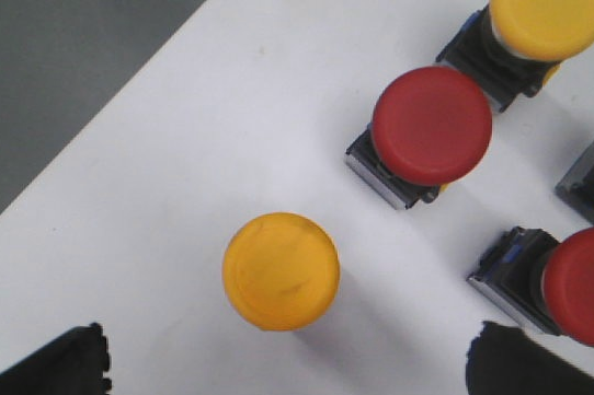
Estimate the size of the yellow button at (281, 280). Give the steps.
Physical size ≈ 3.8 cm
Edge pixels: (281, 212), (281, 329)
Size in the image = 329 − 212 = 117 px
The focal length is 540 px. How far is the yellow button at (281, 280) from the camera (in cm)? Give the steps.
Distance = focal length × physical size / size in the image = 540 × 3.8 / 117 = 17.5 cm
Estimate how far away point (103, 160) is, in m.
0.249
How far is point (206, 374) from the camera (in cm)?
24.4
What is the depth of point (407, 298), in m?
0.245
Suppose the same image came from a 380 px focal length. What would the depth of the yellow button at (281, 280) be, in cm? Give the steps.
Distance = focal length × physical size / size in the image = 380 × 3.8 / 117 = 12.3 cm
